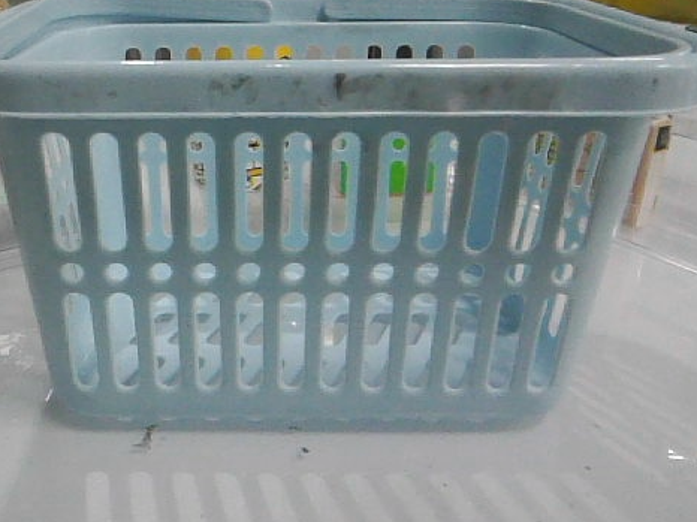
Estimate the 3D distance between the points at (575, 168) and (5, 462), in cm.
28.0
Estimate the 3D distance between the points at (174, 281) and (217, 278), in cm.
1.9
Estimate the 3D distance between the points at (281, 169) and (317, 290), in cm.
5.8
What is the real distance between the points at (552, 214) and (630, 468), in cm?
12.8
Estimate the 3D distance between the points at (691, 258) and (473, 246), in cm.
30.7
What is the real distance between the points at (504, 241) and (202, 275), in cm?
12.8
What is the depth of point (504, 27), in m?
0.454
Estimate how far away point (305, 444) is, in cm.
35.0
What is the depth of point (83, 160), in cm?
29.0
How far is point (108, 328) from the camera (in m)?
0.327
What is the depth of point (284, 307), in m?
0.323
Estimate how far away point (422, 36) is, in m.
0.460
